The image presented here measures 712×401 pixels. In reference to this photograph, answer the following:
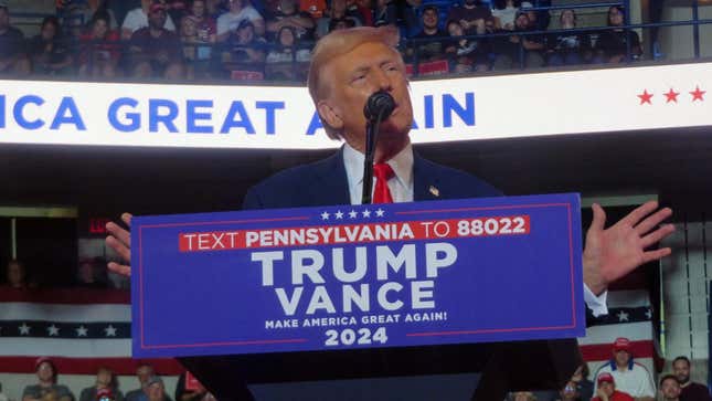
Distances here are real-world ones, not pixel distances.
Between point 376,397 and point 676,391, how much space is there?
32.1 feet

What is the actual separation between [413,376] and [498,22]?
1203cm

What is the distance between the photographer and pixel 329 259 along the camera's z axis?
3213 mm

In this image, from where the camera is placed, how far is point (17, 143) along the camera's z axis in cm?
1304

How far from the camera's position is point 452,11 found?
15.1m

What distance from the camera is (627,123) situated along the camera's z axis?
43.0 feet

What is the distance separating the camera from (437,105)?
13445 millimetres

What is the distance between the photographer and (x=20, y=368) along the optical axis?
48.6ft

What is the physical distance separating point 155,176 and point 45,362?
8.10ft

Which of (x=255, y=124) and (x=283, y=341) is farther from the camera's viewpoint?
(x=255, y=124)

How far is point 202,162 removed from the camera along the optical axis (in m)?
14.8

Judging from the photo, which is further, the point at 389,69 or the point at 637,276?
the point at 637,276

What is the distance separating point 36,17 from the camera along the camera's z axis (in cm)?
1717

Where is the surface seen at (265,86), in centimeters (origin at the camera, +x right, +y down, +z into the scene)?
(-82, -104, 1355)

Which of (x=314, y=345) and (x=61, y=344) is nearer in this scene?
(x=314, y=345)

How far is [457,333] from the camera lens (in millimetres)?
3154

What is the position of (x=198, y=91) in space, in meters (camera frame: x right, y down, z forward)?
(-1.42, -0.98, 13.41)

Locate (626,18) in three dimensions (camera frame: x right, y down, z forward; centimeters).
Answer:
(263, -177, 1448)

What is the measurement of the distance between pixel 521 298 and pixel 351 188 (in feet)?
2.41

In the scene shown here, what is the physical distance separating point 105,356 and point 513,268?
12366 millimetres

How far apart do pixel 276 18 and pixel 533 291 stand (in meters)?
12.9
